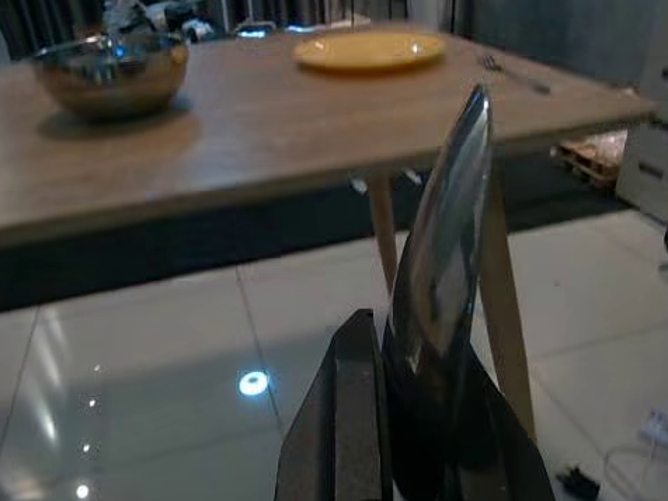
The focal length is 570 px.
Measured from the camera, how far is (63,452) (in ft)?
3.332

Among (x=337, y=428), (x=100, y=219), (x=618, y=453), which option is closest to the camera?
(x=337, y=428)

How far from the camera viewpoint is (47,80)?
1.757 ft

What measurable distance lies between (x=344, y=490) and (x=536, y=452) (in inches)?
1.07

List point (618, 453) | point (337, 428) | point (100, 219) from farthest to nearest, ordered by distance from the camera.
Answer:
point (618, 453) > point (100, 219) > point (337, 428)

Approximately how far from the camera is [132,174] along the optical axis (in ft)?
1.419

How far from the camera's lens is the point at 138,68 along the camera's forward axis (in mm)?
537

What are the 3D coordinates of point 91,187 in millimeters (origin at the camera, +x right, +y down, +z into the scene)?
(-179, -47, 415)

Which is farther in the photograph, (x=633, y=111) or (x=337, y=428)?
(x=633, y=111)

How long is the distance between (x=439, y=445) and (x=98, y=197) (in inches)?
14.98

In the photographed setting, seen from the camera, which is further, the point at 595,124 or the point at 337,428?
the point at 595,124

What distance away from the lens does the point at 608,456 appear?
0.978 metres

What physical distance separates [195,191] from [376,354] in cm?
35.6

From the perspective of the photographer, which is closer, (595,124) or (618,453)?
(595,124)

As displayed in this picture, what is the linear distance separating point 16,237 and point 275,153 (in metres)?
0.197

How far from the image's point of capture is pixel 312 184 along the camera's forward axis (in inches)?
17.51

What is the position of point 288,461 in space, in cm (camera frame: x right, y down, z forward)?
(-0.6, 2.7, 7.3)

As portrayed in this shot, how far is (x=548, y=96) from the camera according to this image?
536 mm

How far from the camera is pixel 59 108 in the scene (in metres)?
0.586

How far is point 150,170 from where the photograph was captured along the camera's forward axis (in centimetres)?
43.9

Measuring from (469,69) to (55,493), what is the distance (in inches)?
36.61

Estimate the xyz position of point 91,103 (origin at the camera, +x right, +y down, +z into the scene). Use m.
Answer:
(-0.235, -0.143, 0.545)
